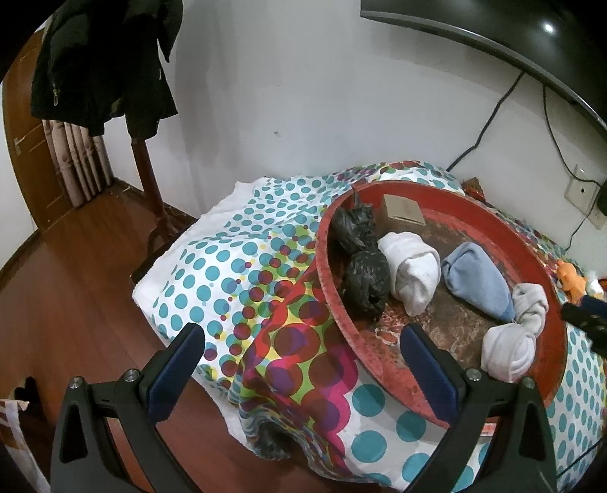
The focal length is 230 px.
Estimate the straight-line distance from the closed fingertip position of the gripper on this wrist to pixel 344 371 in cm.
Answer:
6.0

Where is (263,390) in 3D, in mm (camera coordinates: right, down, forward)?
(-33, 113, 173)

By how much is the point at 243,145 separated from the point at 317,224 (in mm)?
435

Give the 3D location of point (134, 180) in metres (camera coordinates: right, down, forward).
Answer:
(-1.333, -0.603, 1.423)

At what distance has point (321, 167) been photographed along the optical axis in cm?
57.2

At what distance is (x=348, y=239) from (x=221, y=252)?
247mm

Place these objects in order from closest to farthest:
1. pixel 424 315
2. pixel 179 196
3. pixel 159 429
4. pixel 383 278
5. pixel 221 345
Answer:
pixel 383 278 → pixel 424 315 → pixel 221 345 → pixel 159 429 → pixel 179 196

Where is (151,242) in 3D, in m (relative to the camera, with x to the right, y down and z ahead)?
(-0.666, -0.063, 0.875)

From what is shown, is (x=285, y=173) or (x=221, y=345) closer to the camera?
(x=221, y=345)

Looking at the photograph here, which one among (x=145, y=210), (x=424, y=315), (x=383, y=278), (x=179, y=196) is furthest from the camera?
(x=145, y=210)

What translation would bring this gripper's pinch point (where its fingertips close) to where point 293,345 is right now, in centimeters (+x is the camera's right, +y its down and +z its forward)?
(-0.6, 3.1, 3.5)

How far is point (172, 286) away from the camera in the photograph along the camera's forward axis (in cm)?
34.0

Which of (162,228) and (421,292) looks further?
(162,228)

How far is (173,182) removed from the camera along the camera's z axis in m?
1.036

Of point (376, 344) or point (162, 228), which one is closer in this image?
point (376, 344)

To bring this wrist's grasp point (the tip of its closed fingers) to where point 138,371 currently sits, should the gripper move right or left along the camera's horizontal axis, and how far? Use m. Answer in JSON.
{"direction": "left", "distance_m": 0.060}

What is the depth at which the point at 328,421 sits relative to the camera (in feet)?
0.415

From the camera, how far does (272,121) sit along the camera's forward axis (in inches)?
21.88

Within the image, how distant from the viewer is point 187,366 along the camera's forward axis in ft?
0.276

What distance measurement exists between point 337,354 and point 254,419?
0.556ft

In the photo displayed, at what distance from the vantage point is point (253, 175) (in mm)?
717

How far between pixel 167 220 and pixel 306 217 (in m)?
0.744

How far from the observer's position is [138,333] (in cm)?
76.4

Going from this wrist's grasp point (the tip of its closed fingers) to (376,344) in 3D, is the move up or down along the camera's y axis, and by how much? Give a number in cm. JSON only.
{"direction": "down", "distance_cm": 3.3}

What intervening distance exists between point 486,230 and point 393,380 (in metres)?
0.307

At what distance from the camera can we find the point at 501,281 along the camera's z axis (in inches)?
6.93

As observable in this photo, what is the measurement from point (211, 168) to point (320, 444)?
0.902 m
